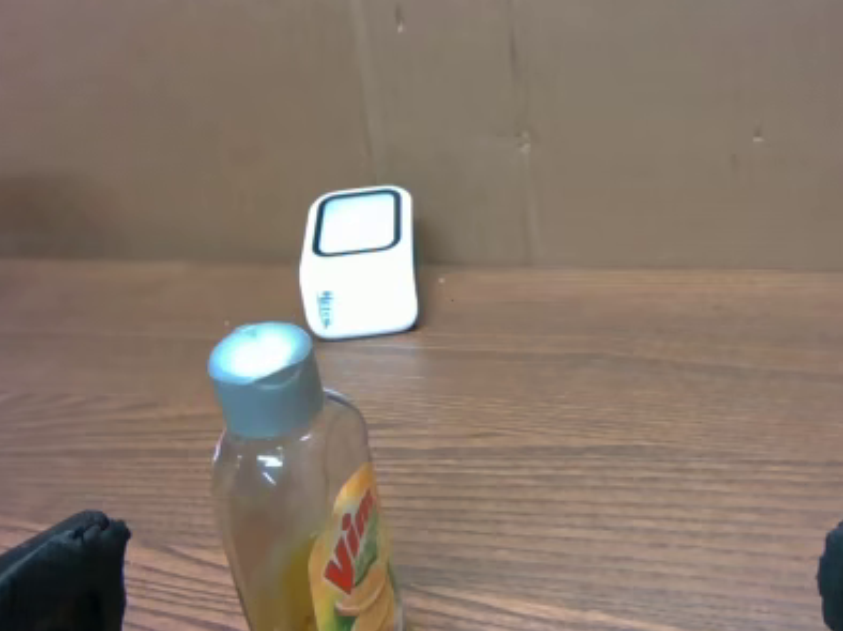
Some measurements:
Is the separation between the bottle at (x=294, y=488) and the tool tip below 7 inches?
yes

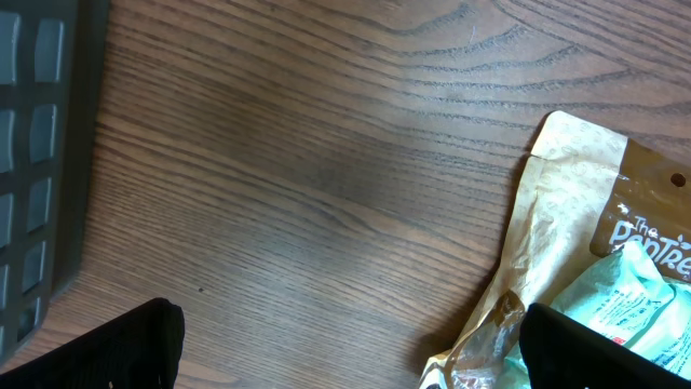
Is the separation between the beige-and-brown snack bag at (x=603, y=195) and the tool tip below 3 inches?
no

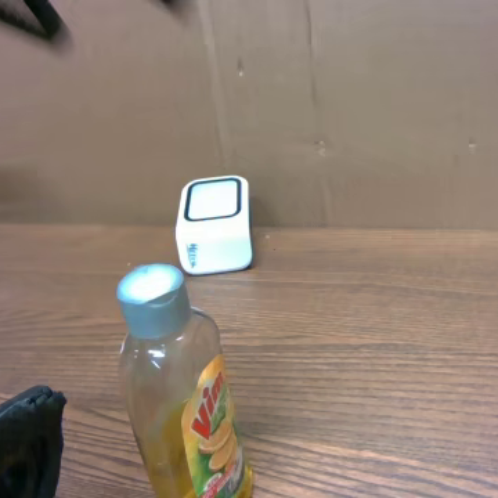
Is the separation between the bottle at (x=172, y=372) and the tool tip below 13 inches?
yes

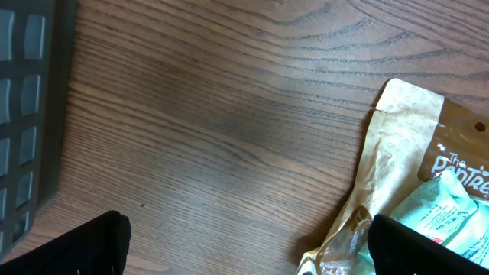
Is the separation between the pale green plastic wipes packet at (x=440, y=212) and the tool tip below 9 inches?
yes

